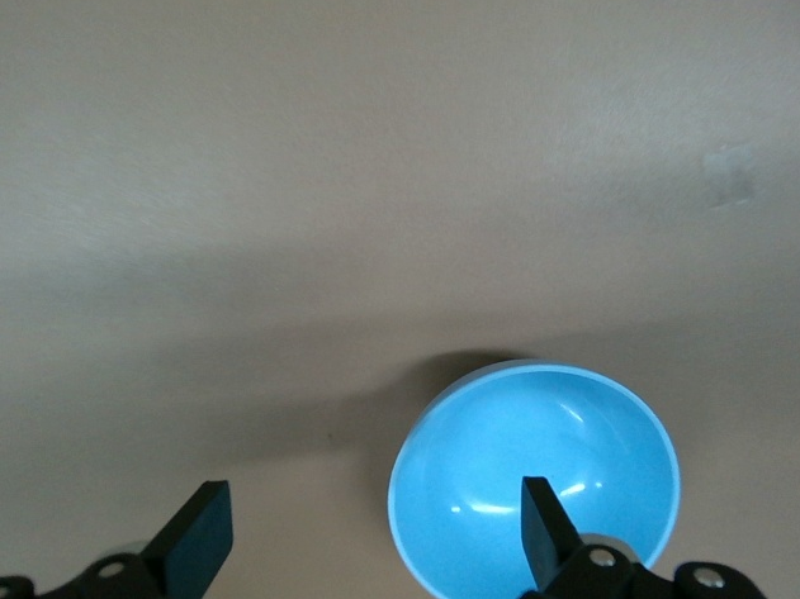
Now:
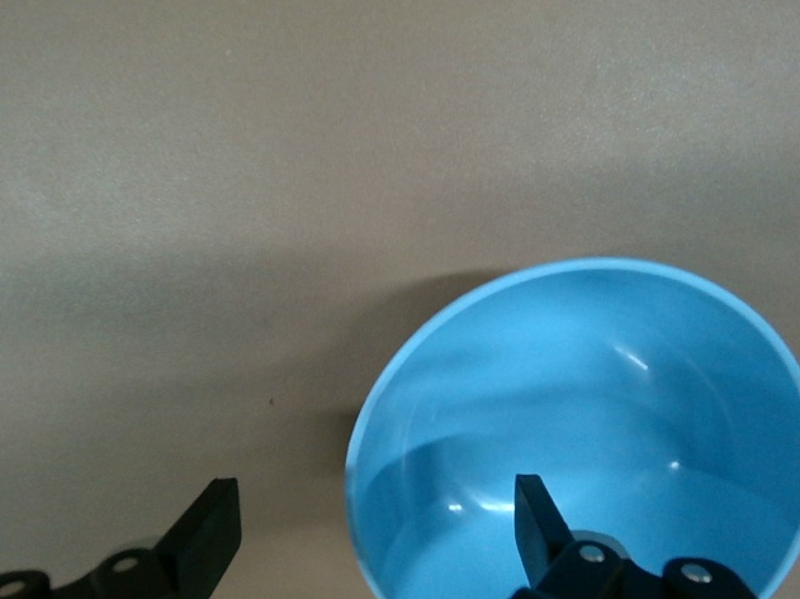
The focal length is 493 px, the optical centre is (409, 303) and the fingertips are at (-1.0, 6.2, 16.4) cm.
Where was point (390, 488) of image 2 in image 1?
[416, 495]
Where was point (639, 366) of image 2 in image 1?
[578, 420]
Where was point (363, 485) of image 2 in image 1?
[398, 495]
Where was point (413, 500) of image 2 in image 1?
[429, 504]
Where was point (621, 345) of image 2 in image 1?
[568, 407]
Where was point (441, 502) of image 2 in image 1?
[446, 505]
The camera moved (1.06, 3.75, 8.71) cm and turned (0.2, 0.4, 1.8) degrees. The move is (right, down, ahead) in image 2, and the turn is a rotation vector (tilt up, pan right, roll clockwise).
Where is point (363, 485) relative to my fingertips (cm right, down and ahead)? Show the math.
Same point in image 1: (398, 495)
Lens distortion: small
Without the rotation = (398, 495) rotated by (-0.2, -0.4, -1.8) degrees = (401, 497)
Parallax in x = 401 − 363 = 38 px
Pixels from centre = 401 − 409 = -8 px
Depth = (focal length × move right − pixels from centre × move ahead) ÷ parallax = (493 × 1.06 − (-8) × 8.71) ÷ 38 = (522.58 − (-69.68)) ÷ 38 = 592.26 ÷ 38 = 15.6 cm
Right of the camera = (x − centre x) × depth ÷ focal length = (363 − 409) × 15.6 ÷ 493 = -1.5 cm
Down from the camera = (y − centre y) × depth ÷ focal length = (485 − 303) × 15.6 ÷ 493 = 5.8 cm
Offset = (right, down, depth) − fingertips = (-1.5, 5.8, 15.6) − (-1.0, 6.2, 16.4) = (-0.5, -0.4, -0.8) cm
Between the fingers? yes
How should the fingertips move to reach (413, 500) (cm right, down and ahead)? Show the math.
Same point in image 1: (429, 504)
Lens distortion: small
Without the rotation = (429, 504) rotated by (-0.2, -0.4, -1.8) degrees = (432, 505)
Parallax in x = 432 − 413 = 19 px
Pixels from centre = 432 − 409 = 23 px
Depth = (focal length × move right − pixels from centre × move ahead) ÷ parallax = (493 × 1.06 − 23 × 8.71) ÷ 19 = (522.58 − 200.33) ÷ 19 = 322.25 ÷ 19 = 17.0 cm
Right of the camera = (x − centre x) × depth ÷ focal length = (413 − 409) × 17.0 ÷ 493 = 0.1 cm
Down from the camera = (y − centre y) × depth ÷ focal length = (500 − 303) × 17.0 ÷ 493 = 6.8 cm
Offset = (right, down, depth) − fingertips = (0.1, 6.8, 17.0) − (-1.0, 6.2, 16.4) = (1.1, 0.6, 0.6) cm
Between the fingers? maybe
